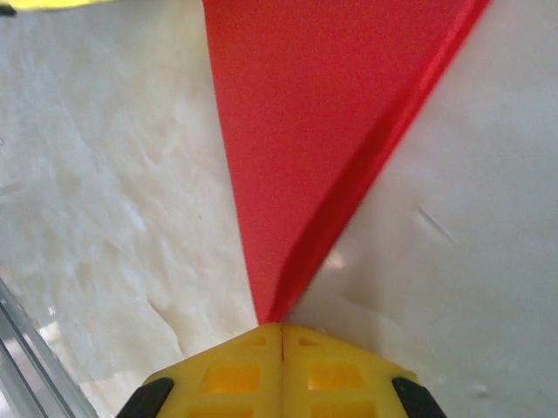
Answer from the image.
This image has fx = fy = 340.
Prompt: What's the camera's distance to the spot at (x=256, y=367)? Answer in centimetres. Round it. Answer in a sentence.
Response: Relative to the camera, the spot at (x=256, y=367) sits at a depth of 7 centimeters.

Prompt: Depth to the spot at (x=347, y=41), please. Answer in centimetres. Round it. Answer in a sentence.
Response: Judging by eye, the spot at (x=347, y=41) is 7 centimeters from the camera.

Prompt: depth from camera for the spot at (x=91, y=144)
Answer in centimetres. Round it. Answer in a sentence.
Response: The depth at the spot at (x=91, y=144) is 14 centimeters.

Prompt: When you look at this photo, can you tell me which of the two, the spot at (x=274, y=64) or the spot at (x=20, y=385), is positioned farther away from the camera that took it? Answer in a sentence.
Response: When the spot at (x=274, y=64) and the spot at (x=20, y=385) are compared by camera distance, the farther is the spot at (x=20, y=385).

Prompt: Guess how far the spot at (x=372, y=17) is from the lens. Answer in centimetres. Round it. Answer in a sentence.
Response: Relative to the camera, the spot at (x=372, y=17) sits at a depth of 7 centimeters.

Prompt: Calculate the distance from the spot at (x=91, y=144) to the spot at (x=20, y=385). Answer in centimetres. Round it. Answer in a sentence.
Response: The spot at (x=91, y=144) and the spot at (x=20, y=385) are 19 centimeters apart.

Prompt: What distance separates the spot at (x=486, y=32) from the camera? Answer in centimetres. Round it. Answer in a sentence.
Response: The distance from the camera to the spot at (x=486, y=32) comes out to 6 centimeters.

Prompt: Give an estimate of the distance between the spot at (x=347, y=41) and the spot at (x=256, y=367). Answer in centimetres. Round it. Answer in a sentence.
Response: In the real scene, the spot at (x=347, y=41) and the spot at (x=256, y=367) are separated by 7 centimeters, point to point.

